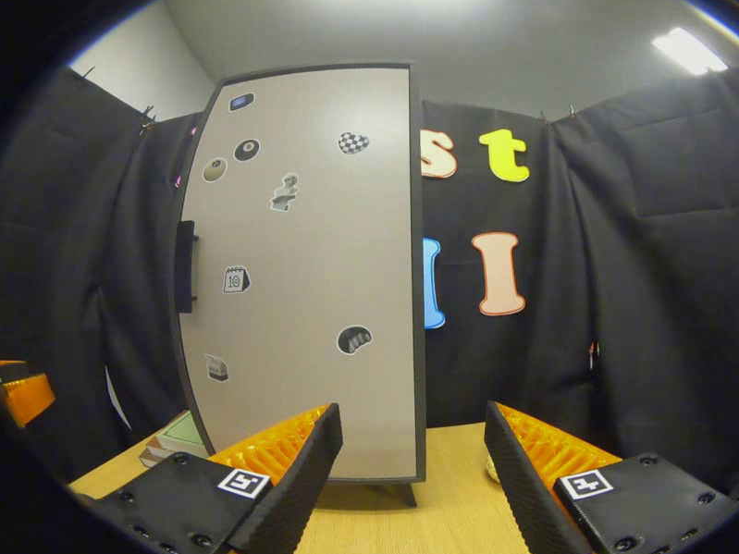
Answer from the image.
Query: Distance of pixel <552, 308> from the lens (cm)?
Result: It's roughly 80.1 centimetres from the lens.
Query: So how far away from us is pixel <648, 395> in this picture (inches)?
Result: Approximately 18.7 inches.
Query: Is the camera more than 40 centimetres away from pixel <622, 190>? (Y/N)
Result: Y
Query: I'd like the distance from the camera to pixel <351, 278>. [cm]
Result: Around 38.1 centimetres.
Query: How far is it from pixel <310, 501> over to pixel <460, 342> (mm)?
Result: They're about 866 millimetres apart.
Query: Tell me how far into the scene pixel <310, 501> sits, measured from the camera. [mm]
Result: Its depth is about 83 millimetres.
